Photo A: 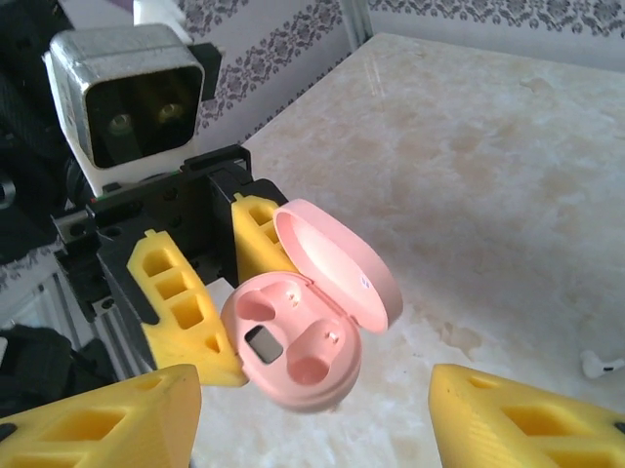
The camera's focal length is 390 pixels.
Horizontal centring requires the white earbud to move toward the left.
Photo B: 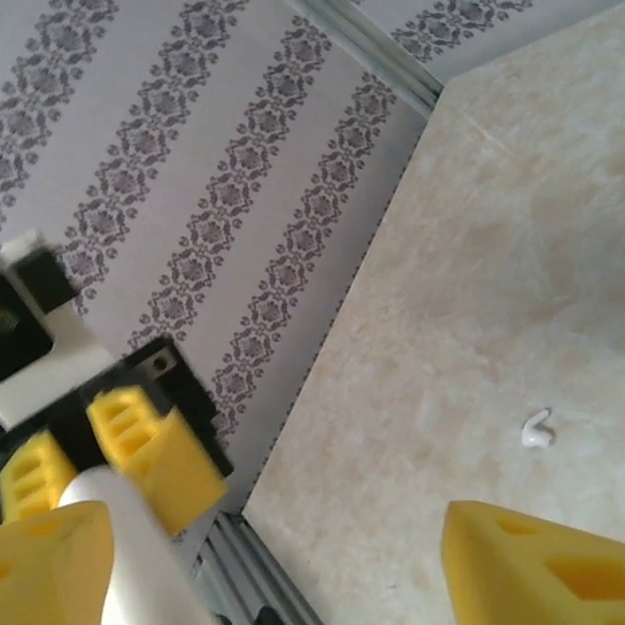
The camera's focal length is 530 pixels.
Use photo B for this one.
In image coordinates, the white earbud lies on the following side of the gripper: right.
